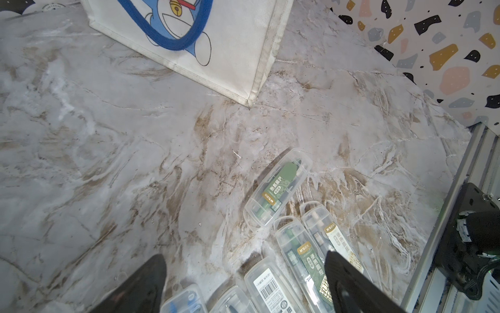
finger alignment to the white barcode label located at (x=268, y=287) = right by 0.025m and down by 0.130m
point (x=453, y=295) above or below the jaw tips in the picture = below
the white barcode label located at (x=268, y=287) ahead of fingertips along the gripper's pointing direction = 0.062m
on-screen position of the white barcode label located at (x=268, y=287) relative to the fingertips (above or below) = below
